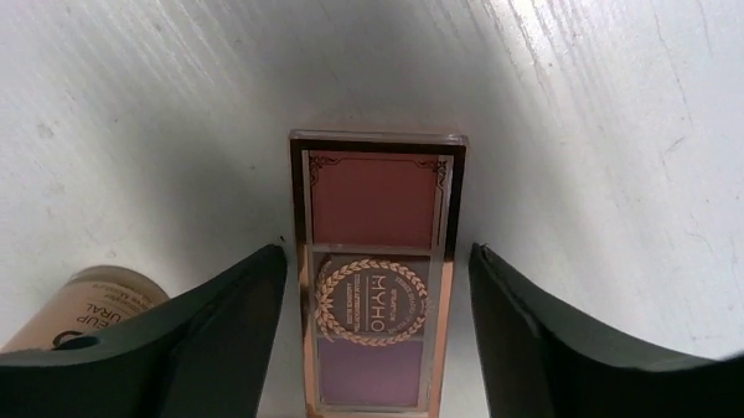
**To push the foundation bottle located at (87,311) off the nearer of the photo's left and right edges, which side of it do I poke, left or right?**
Right

**In Hebrew reading order, which of the pink palette located at (375,195) or the foundation bottle located at (87,311) would be read last?**
The foundation bottle

**Which is nearer to bumping into the top border of the picture: the foundation bottle located at (87,311) or the pink palette located at (375,195)?**
The pink palette

